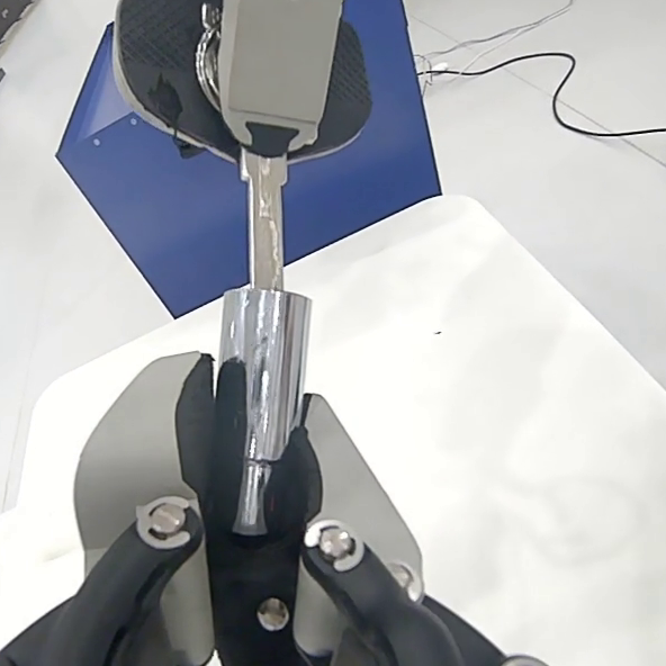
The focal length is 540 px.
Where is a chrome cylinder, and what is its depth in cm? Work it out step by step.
Pixel: (264, 325)
Endpoints: (247, 534), (268, 290)
Apparent size = sqrt((268 - 247)^2 + (534 - 290)^2) = 245 px
Actual size: about 5.1 cm
Depth = focal length * actual size / apparent size = 540 * 5.1 / 245 = 11.2 cm
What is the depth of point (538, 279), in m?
0.487
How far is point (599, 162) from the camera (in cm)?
142.5
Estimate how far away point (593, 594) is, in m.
0.320
